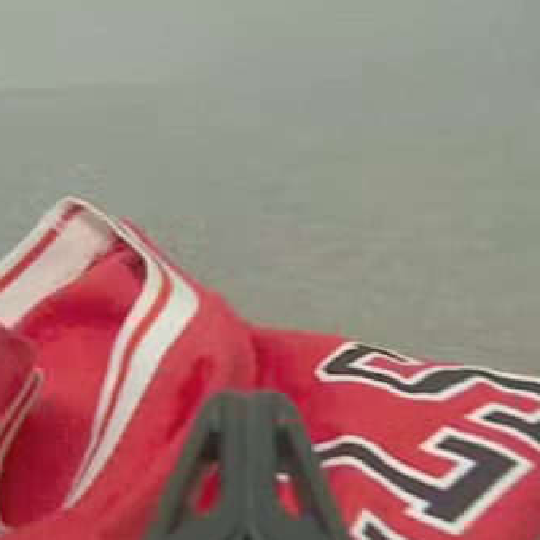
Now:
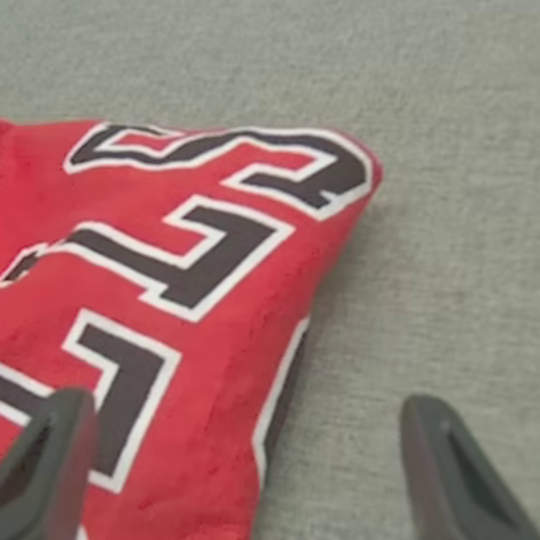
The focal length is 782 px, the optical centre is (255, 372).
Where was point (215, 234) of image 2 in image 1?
[466, 463]
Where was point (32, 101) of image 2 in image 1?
[242, 279]
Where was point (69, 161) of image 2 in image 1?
[322, 370]
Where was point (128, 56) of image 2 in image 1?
[329, 249]
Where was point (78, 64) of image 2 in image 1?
[284, 250]
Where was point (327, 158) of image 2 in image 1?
out of view
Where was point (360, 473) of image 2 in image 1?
out of view
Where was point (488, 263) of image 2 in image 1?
out of view
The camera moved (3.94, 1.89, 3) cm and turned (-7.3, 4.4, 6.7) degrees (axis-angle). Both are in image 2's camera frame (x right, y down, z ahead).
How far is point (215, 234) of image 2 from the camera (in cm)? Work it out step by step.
Match in image 1: (466, 463)
Lens distortion: small
Corrected for the turn = (466, 463) rotated by (7.3, -4.4, -6.7) degrees = (405, 341)
Parallax in x = 405 - 215 = 190 px
Pixels from centre = 405 - 255 = 150 px
Depth = (focal length · move right - pixels from centre · move ahead) / parallax = (782 · 3.94 - 150 · 3) / 190 = (3081.08 - 450) / 190 = 2631.08 / 190 = 13.8 cm
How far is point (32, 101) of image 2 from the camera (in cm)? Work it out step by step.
Match in image 1: (242, 279)
Lens distortion: small
Corrected for the turn = (242, 279) rotated by (7.3, -4.4, -6.7) degrees = (164, 181)
Parallax in x = 164 - 32 = 132 px
Pixels from centre = 164 - 255 = -91 px
Depth = (focal length · move right - pixels from centre · move ahead) / parallax = (782 · 3.94 - (-91) · 3) / 132 = (3081.08 - (-273)) / 132 = 3354.08 / 132 = 25.4 cm
